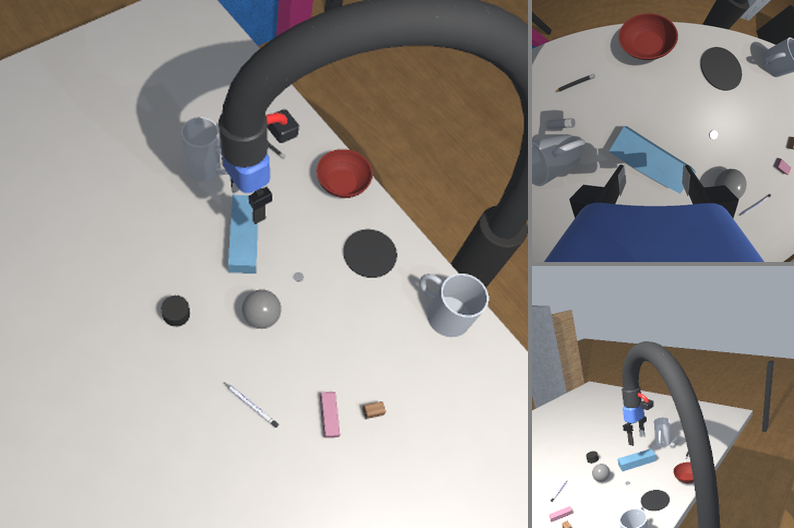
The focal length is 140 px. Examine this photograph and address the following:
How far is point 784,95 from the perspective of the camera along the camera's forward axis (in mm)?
285

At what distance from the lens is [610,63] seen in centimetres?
24.4

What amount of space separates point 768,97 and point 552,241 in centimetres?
74.0

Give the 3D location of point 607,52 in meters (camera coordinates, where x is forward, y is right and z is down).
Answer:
(0.241, -0.109, -0.157)

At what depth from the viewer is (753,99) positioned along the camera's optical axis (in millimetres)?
276

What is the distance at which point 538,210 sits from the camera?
0.245 m

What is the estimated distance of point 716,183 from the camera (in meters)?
0.244

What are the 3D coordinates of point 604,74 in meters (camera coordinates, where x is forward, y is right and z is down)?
(0.244, -0.112, -0.110)

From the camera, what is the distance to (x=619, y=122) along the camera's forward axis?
0.830 ft

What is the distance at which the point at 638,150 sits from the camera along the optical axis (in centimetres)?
22.8

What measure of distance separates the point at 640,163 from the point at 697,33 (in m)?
0.291

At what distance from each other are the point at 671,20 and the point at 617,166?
1.418 metres

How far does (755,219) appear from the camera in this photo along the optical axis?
0.304 m

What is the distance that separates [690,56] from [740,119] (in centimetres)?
16.7

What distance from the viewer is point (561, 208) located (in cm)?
25.1

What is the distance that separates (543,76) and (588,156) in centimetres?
22.0

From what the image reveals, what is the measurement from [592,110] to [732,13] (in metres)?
0.447

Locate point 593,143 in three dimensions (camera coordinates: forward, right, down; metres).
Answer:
(0.251, -0.133, 0.024)

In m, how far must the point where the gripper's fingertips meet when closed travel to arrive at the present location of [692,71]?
0.207

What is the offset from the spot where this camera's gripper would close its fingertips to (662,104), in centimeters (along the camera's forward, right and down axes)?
(10.2, 0.8, -9.8)
